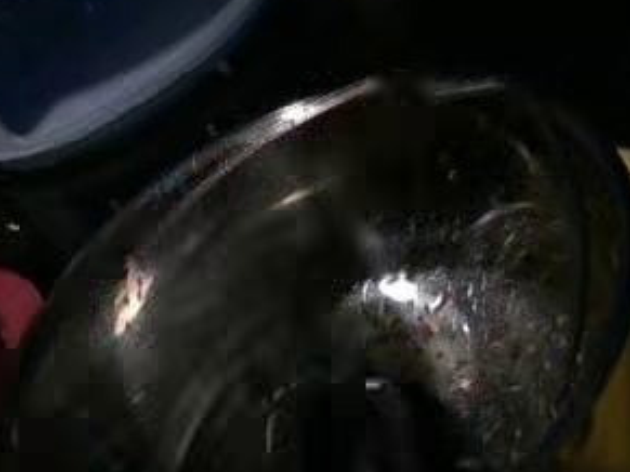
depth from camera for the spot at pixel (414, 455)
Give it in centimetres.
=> The depth is 8.5 cm.
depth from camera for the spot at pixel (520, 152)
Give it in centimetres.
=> The depth is 18.6 cm.
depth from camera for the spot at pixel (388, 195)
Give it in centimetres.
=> The depth is 21.7 cm.
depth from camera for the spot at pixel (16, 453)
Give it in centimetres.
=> The depth is 18.6 cm.
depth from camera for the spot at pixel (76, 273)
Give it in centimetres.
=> The depth is 22.2 cm.
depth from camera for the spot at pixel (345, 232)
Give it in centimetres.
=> The depth is 22.3 cm.
